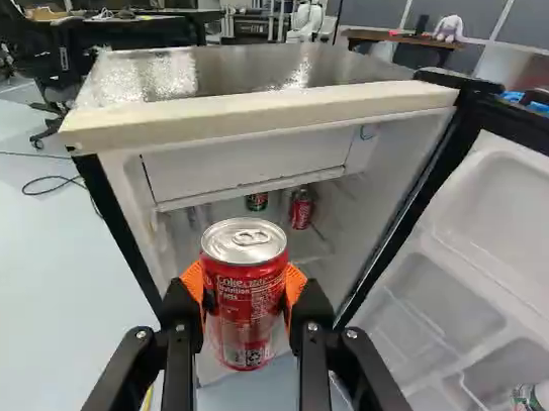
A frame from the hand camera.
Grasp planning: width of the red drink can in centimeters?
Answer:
It's about 4.9 cm across.
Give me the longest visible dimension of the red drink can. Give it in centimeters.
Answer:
11.4 cm, roughly.
